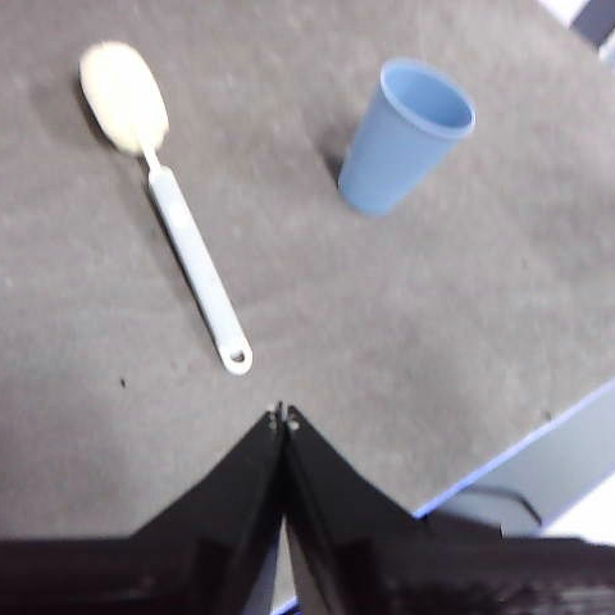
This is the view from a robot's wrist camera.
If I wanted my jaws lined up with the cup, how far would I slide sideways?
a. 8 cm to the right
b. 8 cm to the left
a
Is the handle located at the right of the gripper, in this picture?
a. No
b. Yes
a
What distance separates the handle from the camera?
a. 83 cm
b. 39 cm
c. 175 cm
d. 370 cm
b
